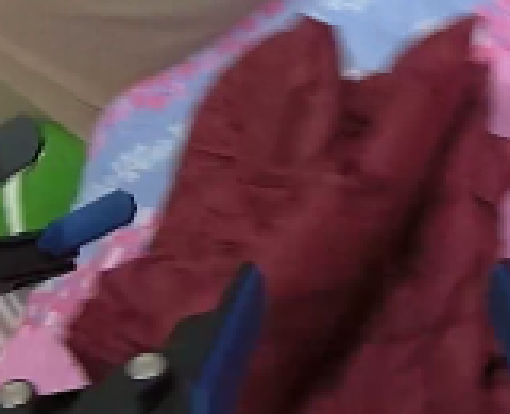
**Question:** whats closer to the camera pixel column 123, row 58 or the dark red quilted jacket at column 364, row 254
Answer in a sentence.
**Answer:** Between pixel column 123, row 58 and the dark red quilted jacket at column 364, row 254, the one closer to the camera is the dark red quilted jacket at column 364, row 254.

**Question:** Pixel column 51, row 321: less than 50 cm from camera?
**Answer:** No

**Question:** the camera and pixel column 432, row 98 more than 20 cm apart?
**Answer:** Yes

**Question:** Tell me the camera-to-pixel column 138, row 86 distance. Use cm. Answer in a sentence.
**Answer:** Pixel column 138, row 86 is at a depth of 90.9 cm.

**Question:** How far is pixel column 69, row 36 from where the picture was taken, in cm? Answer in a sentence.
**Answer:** From where the picture was taken, pixel column 69, row 36 is about 82.3 cm away.

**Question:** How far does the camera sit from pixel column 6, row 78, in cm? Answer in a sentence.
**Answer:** The estimated depth of pixel column 6, row 78 from the camera is 93.1 cm.

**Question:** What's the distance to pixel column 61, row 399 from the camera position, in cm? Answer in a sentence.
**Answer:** Looking through the camera, pixel column 61, row 399 is about 7.9 cm away.

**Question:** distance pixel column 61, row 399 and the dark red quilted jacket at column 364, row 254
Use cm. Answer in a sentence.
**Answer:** The Euclidean distance from pixel column 61, row 399 to the dark red quilted jacket at column 364, row 254 measures 17.7 cm.

